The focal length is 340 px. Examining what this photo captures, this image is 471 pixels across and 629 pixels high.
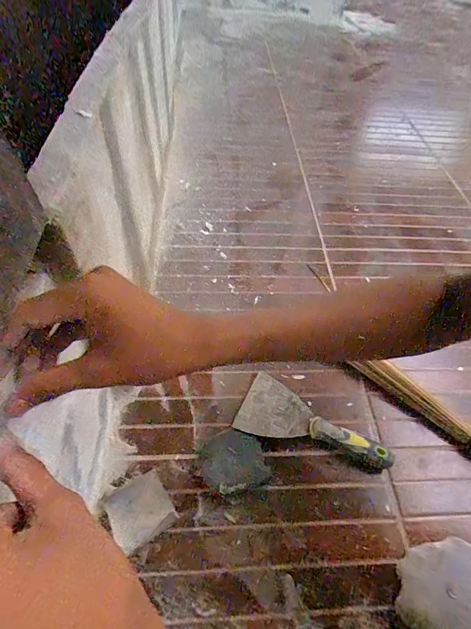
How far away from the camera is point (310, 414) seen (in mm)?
459

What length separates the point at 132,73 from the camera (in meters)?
0.522

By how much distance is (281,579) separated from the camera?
0.355 m

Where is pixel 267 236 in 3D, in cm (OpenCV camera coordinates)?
(6.6, -15.7, 69.2)

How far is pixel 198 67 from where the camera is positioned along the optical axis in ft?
4.148

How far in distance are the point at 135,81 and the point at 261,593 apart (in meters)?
0.696

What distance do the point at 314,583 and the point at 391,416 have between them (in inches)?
9.10

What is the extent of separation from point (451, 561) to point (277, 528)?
18.7cm

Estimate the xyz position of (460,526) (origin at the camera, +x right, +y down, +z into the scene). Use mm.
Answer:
(269, 253, 398)

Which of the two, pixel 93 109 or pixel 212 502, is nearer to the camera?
pixel 93 109

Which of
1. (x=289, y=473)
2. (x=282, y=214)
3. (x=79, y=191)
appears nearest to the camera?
(x=79, y=191)

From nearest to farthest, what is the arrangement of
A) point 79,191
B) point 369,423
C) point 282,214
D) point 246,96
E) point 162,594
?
point 79,191
point 162,594
point 369,423
point 282,214
point 246,96

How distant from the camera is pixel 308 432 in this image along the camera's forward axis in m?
0.437

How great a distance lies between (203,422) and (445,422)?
13.08 inches

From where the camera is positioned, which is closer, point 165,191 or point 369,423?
point 369,423

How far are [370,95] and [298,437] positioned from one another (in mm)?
933

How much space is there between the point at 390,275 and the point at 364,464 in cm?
36.8

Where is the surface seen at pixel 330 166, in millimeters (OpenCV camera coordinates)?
(245, -379, 875)

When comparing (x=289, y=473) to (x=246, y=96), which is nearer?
(x=289, y=473)

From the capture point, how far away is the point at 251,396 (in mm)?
468

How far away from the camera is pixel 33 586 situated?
0.503 ft

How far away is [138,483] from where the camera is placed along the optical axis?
0.398 meters

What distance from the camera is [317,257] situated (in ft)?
2.178
